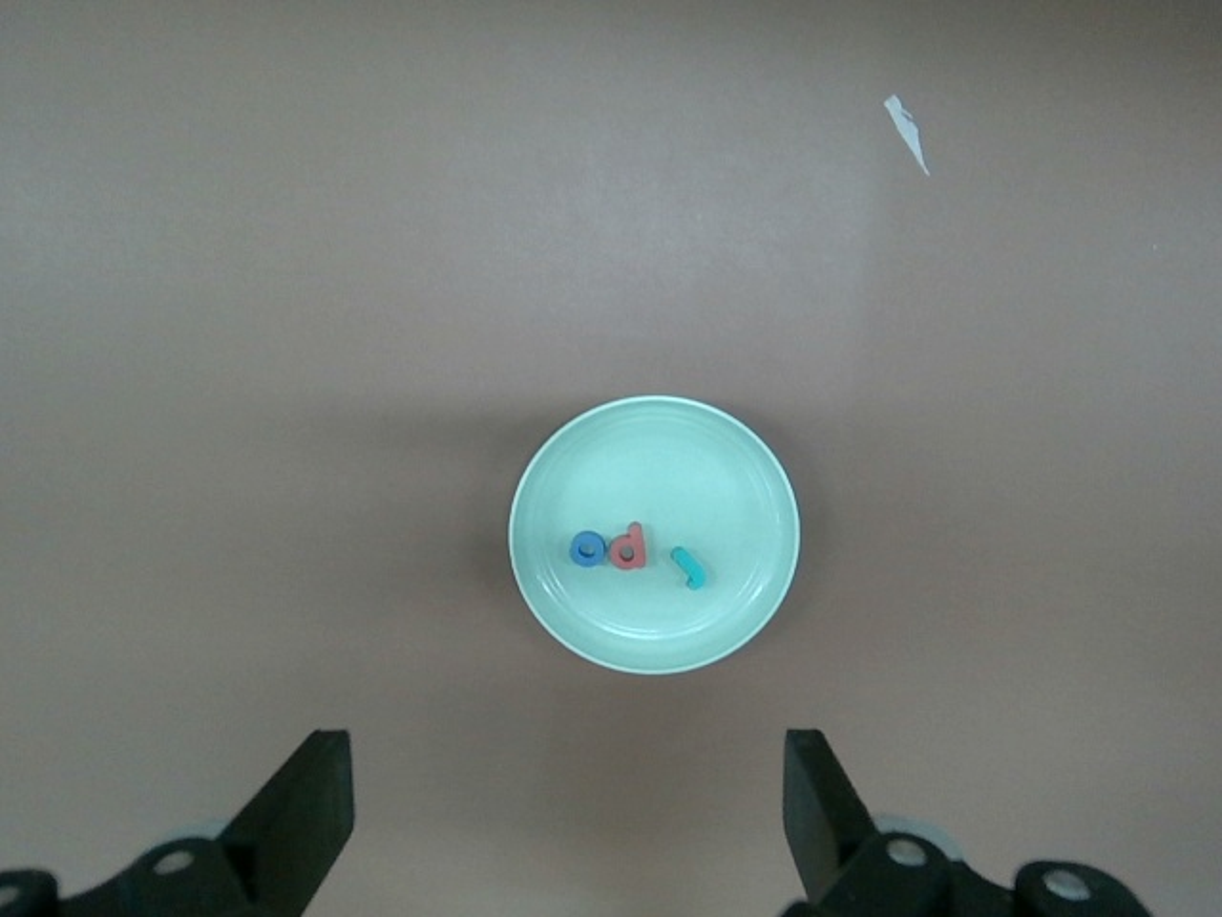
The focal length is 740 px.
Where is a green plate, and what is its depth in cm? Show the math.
Pixel: (673, 467)
Endpoints: (508, 534), (799, 534)
Size in the image = 799 - 508 = 291 px
Physical size ~ 19.9 cm
Distance = focal length * physical size / size in the image = 740 * 19.9 / 291 = 50.6 cm
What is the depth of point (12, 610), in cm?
54.8
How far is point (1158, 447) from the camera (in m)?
0.514
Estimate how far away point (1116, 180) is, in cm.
48.0
